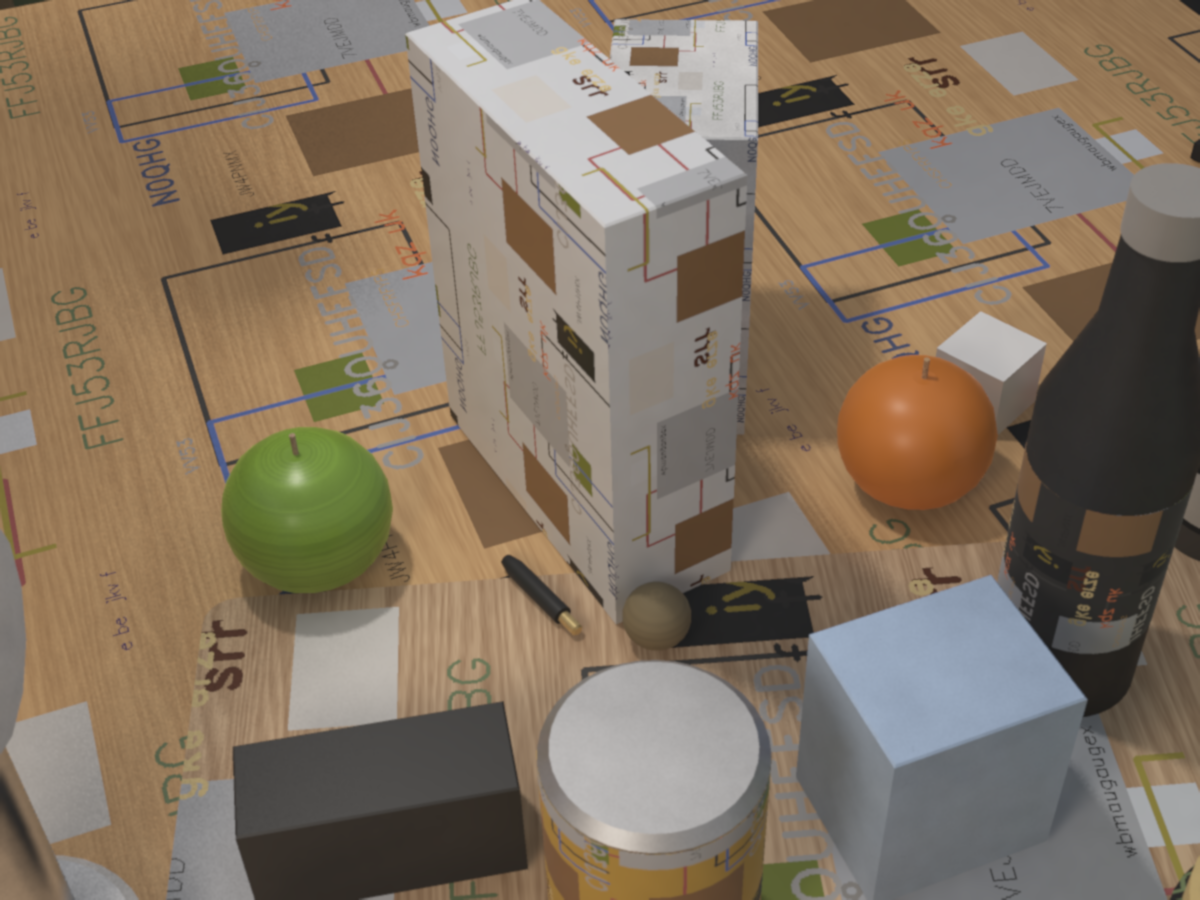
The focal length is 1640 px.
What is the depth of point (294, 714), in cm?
66.5
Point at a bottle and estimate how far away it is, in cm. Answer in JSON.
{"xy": [1114, 449], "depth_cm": 55.8}
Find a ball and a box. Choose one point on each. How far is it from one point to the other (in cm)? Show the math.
Ball: pixel (656, 616), depth ≈ 66.5 cm
Box: pixel (584, 294), depth ≈ 59.0 cm
Offset in the image plane ≈ 12.6 cm
Depth offset = 66.5 − 59.0 = 7.5 cm
Distance = √(offset in the image plane² + depth offset²) = √(12.6² + 7.5²) = 14.7 cm
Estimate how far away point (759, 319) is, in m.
0.842
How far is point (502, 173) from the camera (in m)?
0.616
